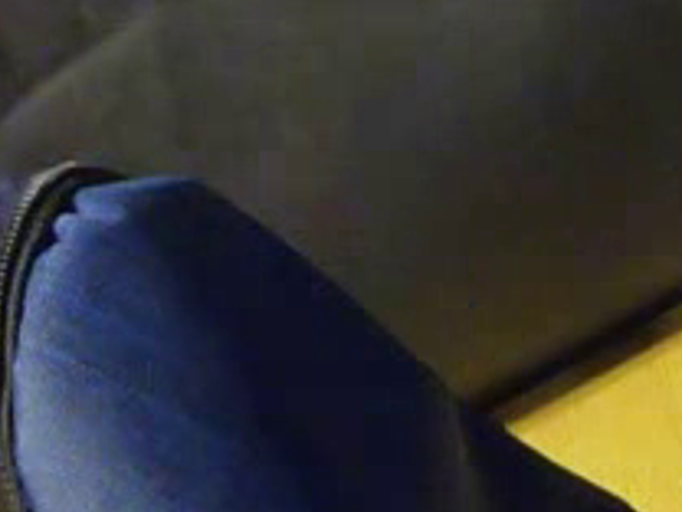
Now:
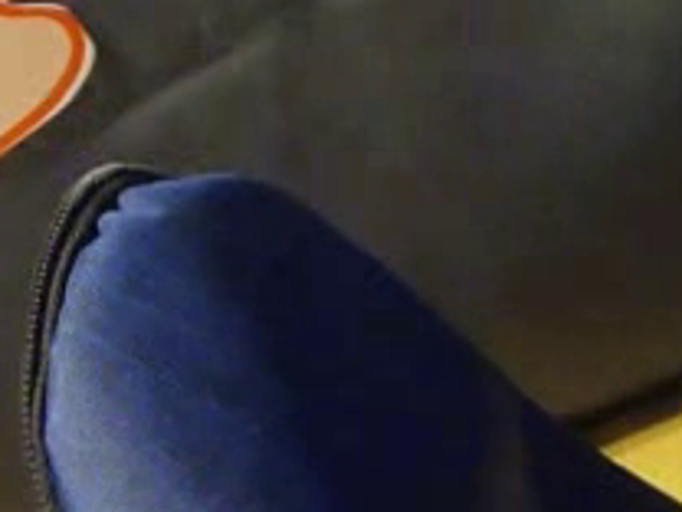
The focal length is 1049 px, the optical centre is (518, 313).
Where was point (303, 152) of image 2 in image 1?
[193, 128]
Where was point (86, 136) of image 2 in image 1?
out of view
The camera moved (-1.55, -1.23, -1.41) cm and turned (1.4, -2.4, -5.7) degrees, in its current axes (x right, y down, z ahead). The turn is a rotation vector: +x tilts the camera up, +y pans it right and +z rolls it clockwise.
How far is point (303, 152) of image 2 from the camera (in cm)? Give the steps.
Same point in image 1: (193, 128)
Lens distortion: too large to triangulate
Depth by eye ≈ 46.6 cm
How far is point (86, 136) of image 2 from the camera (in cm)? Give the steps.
Same point in image 1: out of view, so can't triangulate
Depth by eye ≈ 44.5 cm
